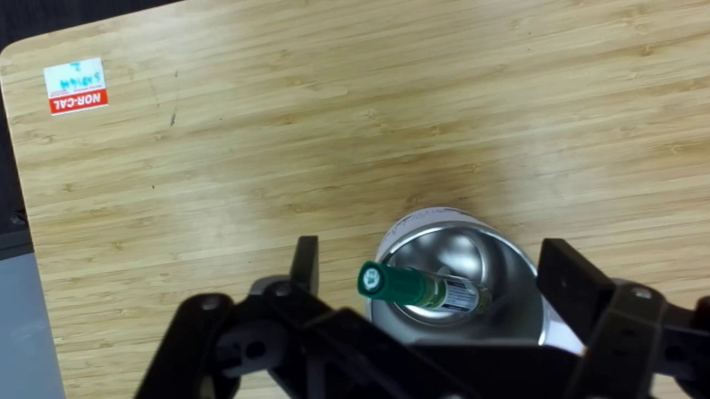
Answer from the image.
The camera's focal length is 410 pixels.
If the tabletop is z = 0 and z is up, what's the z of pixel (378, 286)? 110 millimeters.
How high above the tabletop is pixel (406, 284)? 100 millimeters.
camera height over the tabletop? 283 millimeters.
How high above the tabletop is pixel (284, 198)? 0 millimeters.
